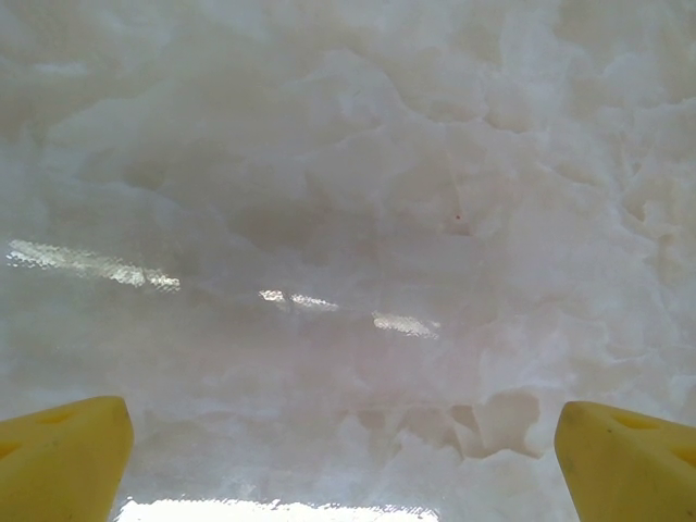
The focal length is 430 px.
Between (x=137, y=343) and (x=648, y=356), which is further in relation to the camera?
(x=648, y=356)

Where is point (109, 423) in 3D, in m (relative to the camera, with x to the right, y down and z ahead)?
(-0.048, 0.033, 0.087)

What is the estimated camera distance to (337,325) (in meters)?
0.148

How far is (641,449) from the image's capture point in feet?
0.229

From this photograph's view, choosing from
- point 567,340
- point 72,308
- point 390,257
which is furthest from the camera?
point 567,340

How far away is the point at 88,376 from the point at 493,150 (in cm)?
15.9

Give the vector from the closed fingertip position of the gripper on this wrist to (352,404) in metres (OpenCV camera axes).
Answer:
(0.003, 0.015, 0.056)

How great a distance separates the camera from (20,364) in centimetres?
12.3

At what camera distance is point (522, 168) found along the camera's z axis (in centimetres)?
16.6

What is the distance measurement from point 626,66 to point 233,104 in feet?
0.540

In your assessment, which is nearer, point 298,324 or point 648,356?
point 298,324

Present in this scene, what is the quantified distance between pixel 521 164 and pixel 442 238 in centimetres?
4.5

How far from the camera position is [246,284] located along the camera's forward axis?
13.9cm

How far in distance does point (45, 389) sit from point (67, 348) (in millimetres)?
13

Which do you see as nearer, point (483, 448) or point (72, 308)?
point (72, 308)

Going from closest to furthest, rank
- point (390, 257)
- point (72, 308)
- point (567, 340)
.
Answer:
point (72, 308) → point (390, 257) → point (567, 340)

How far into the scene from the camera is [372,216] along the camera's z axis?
15.0 centimetres

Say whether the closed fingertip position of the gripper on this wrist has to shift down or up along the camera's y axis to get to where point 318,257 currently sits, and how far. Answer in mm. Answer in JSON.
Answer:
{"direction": "up", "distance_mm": 37}

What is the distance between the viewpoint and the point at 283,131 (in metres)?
0.141

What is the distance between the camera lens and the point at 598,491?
81mm

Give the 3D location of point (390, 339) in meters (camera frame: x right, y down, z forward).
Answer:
(0.018, 0.027, 0.153)

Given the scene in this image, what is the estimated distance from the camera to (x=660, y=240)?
0.186 metres

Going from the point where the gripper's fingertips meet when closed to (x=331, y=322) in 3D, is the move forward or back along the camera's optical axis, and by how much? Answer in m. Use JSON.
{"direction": "forward", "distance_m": 0.053}

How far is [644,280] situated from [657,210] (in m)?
0.031

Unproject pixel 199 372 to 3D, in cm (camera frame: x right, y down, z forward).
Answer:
(-4.5, 3.4, 13.6)

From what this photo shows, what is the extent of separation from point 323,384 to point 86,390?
7.3cm

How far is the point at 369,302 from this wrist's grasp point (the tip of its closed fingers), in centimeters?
6.1
